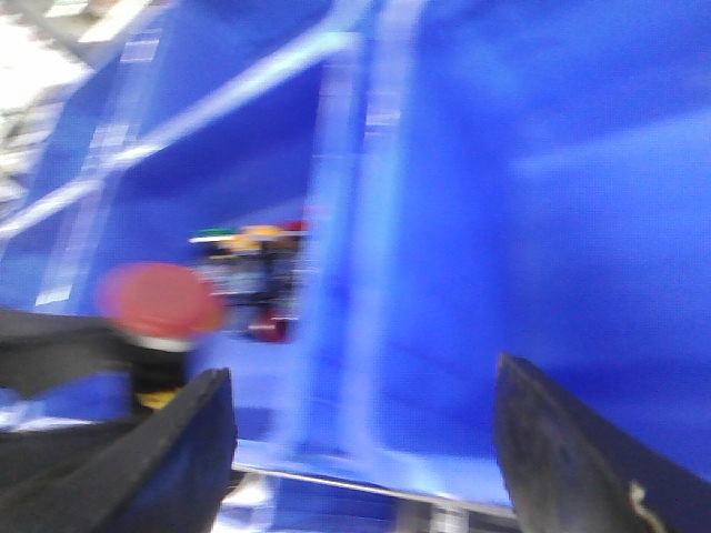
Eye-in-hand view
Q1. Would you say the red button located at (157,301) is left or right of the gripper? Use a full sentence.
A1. The lateral correction needed for the red button located at (157,301) is to the left.

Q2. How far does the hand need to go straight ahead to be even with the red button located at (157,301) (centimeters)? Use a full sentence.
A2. Along the gripper's pointing direction, the red button located at (157,301) lies ahead of the fingertips by 7.9 centimeters.

